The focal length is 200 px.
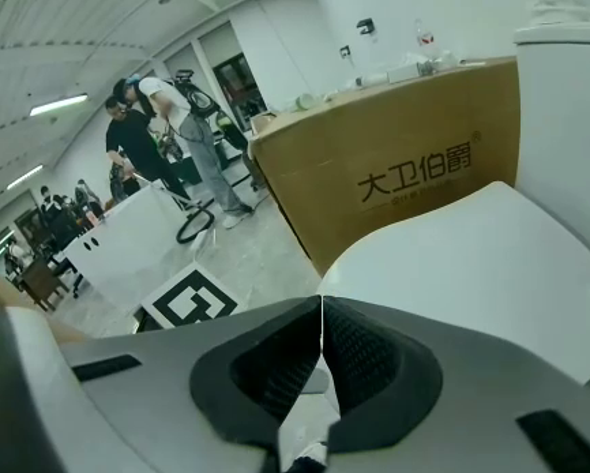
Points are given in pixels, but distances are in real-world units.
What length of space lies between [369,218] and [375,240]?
0.21m

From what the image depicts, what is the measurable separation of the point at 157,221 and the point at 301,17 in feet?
11.88

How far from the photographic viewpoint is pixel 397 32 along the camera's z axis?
754 mm

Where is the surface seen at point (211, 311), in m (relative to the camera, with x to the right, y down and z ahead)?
(-0.069, 0.063, 0.167)

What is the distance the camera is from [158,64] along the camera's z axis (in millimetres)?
2721

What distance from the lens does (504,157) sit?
38.3 cm

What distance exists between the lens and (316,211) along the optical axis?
0.57 m

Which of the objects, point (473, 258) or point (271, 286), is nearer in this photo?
point (473, 258)

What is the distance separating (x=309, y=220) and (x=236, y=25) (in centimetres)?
402.5

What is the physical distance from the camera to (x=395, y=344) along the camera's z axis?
67mm

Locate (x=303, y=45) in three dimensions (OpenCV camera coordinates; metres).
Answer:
(0.031, -3.064, 2.467)

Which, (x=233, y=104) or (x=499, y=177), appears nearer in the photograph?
(x=499, y=177)

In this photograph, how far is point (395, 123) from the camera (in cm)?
39.5

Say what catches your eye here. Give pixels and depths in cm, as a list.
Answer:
- lid (488, 262): 22.0 cm

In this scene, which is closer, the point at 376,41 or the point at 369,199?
the point at 369,199

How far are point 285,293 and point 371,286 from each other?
685 millimetres

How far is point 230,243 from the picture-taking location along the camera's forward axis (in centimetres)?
150.3

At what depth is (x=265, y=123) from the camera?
2484mm
